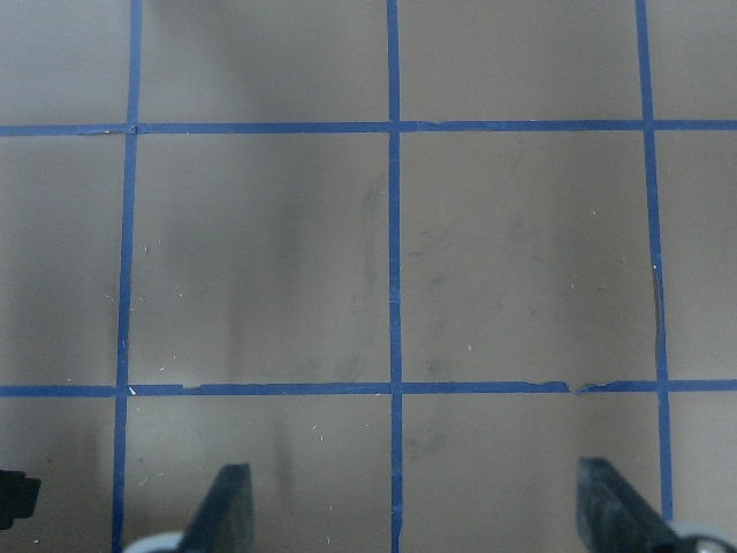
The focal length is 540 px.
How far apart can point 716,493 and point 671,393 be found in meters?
0.10

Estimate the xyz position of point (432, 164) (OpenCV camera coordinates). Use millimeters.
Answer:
(58, -105, 492)

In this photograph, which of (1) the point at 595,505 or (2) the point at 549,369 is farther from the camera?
(2) the point at 549,369

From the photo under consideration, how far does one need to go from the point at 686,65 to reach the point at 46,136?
0.60 meters

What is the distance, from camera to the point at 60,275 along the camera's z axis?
48.3 cm

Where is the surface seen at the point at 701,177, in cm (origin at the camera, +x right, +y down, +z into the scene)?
(30.7, -9.3, 49.2)

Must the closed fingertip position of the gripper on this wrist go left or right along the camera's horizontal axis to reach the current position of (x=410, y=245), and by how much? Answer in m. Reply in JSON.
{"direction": "right", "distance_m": 0.025}

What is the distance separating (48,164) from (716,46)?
633 mm

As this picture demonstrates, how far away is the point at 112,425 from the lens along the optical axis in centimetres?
47.3

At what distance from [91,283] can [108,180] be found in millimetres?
96

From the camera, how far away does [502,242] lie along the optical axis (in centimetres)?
48.7

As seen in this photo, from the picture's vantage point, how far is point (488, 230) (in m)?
0.49

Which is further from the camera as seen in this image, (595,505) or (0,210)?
(0,210)

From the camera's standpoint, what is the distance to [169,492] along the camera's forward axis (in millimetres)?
469

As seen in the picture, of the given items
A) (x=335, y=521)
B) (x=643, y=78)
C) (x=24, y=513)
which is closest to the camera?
(x=24, y=513)

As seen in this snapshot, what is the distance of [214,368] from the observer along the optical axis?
1.567 feet

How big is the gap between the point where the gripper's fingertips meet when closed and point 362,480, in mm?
334

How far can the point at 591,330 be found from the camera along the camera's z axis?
0.48 m

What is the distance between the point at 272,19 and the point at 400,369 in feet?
1.14

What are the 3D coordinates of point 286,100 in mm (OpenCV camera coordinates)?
(-78, -165, 496)

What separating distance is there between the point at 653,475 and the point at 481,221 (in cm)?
27.2

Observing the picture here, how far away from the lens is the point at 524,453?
0.47 meters

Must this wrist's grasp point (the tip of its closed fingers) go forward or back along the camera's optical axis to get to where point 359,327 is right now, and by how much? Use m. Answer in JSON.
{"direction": "forward", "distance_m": 0.321}

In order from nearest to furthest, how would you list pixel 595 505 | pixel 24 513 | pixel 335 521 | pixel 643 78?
pixel 595 505, pixel 24 513, pixel 335 521, pixel 643 78

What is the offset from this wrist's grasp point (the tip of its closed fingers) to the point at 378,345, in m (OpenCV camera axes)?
(-0.005, 0.002, 0.320)

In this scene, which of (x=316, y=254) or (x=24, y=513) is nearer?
(x=24, y=513)

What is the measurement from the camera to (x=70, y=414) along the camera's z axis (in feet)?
1.55
